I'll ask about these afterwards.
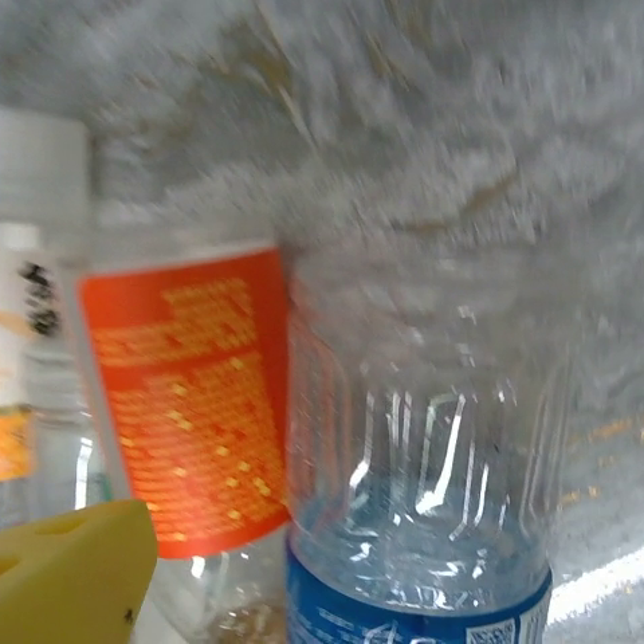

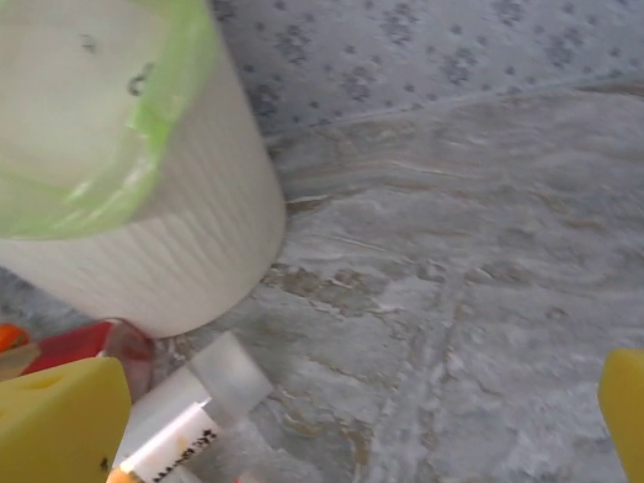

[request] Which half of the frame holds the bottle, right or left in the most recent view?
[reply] Left
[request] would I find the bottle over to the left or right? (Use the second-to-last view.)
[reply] Right
